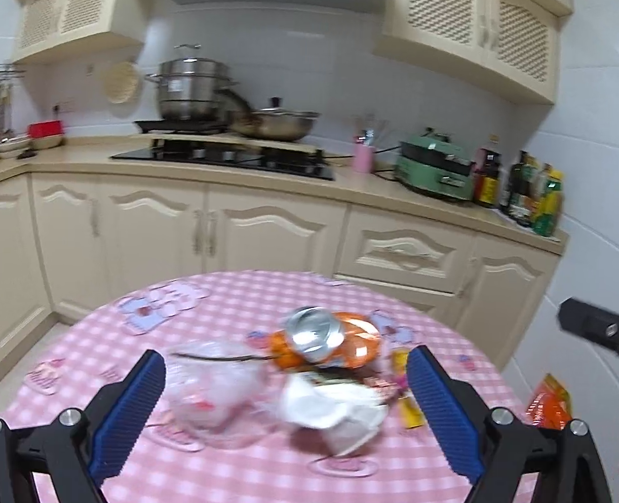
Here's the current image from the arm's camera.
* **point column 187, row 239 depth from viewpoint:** 91 centimetres.
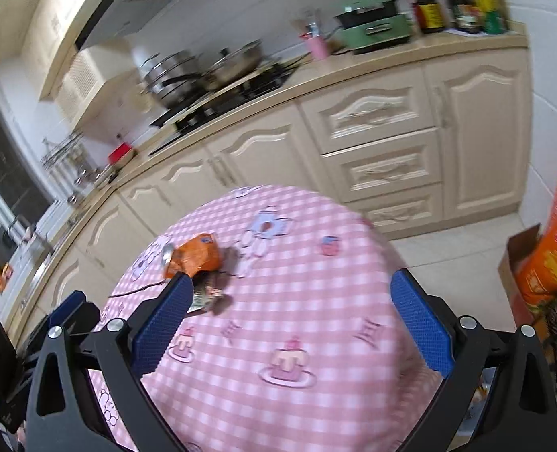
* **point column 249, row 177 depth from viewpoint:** 95 centimetres.
